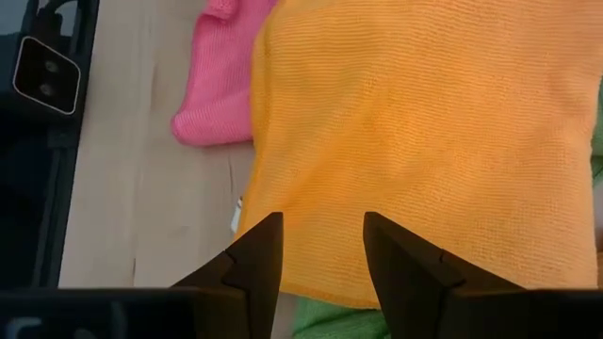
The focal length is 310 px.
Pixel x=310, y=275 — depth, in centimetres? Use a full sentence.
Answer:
The camera is separated from pixel x=310, y=275 by 18 centimetres.
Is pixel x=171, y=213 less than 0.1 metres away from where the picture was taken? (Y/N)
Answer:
N
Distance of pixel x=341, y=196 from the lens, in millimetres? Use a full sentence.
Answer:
The estimated depth of pixel x=341, y=196 from the camera is 186 millimetres.
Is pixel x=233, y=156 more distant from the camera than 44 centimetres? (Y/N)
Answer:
N
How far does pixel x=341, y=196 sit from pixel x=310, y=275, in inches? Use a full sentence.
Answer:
The direct distance between pixel x=310, y=275 and pixel x=341, y=196 works out to 2 inches.
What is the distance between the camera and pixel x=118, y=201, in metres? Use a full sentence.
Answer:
From the viewpoint of this photo, pixel x=118, y=201 is 0.22 metres away.
